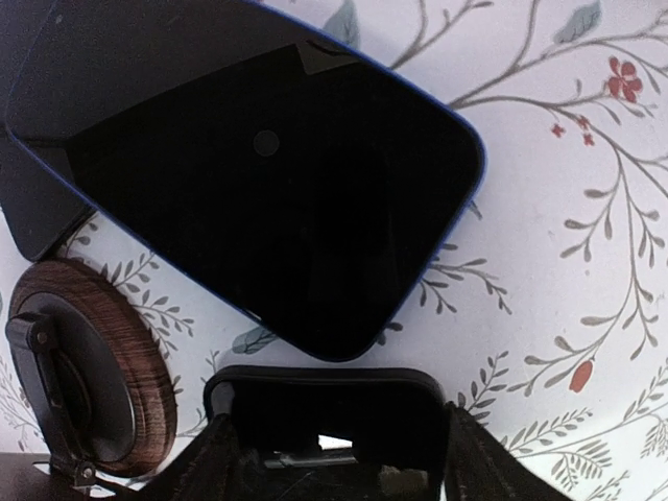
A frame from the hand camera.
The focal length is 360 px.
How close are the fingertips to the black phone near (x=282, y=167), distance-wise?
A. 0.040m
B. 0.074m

B.

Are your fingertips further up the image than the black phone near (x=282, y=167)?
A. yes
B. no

B.

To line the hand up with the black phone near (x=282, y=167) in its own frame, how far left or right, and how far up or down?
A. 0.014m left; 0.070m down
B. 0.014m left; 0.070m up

B.

